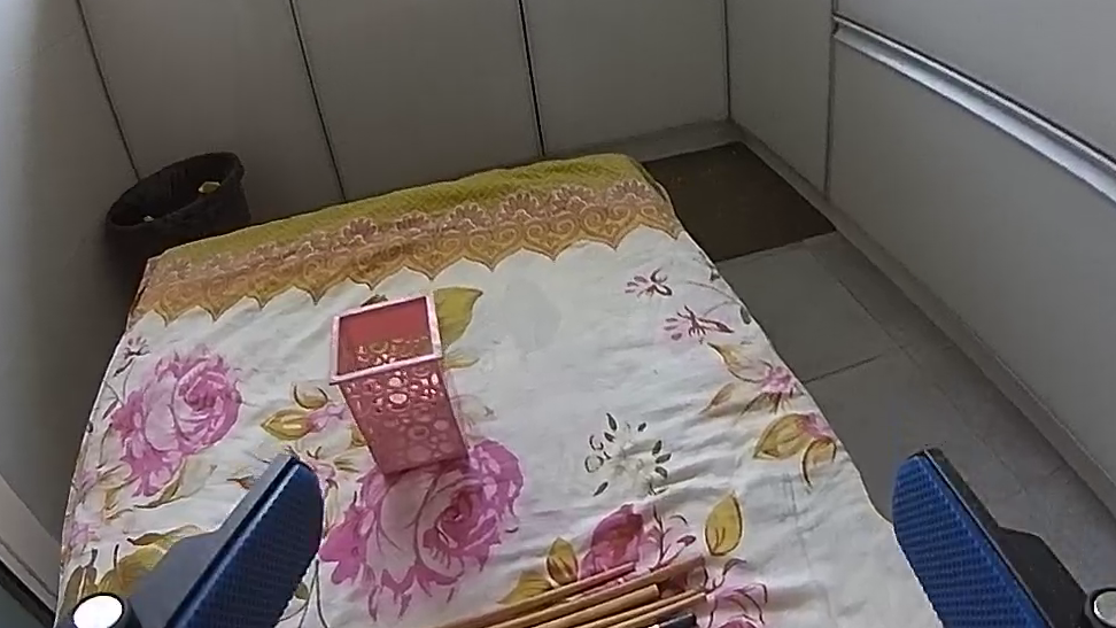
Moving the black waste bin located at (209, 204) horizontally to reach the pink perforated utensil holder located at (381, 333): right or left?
Right

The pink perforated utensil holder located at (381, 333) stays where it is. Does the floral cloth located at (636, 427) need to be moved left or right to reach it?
Left

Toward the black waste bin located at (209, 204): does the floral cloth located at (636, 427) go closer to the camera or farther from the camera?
Farther

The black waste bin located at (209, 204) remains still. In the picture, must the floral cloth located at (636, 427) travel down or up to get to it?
Up

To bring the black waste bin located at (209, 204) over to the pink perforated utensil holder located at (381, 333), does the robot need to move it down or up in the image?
Down

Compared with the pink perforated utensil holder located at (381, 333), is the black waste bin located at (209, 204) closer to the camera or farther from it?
Farther

